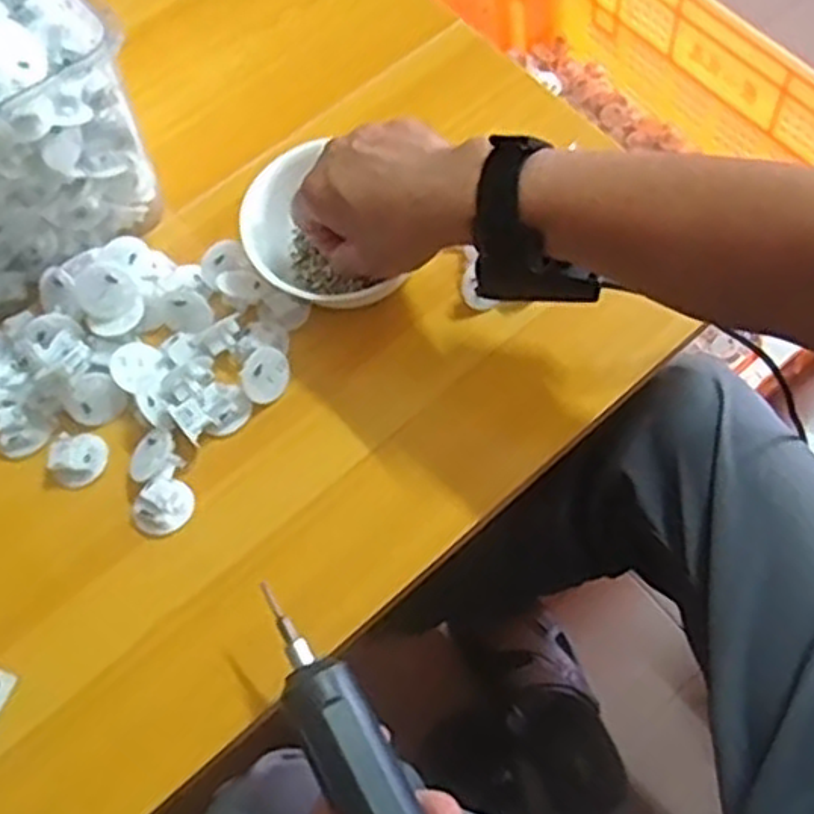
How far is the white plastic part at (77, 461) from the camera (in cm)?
53.4
